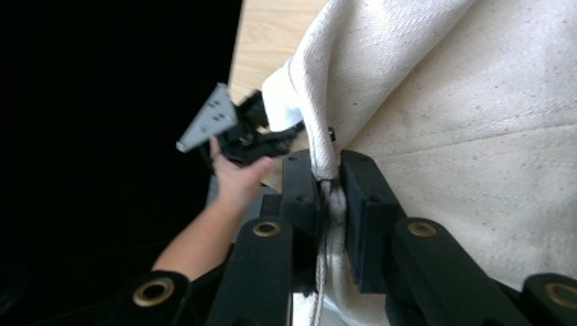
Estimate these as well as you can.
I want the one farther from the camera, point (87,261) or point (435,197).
point (87,261)
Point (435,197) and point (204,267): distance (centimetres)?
38.8 centimeters
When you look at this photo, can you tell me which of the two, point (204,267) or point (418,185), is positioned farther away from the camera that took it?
point (204,267)
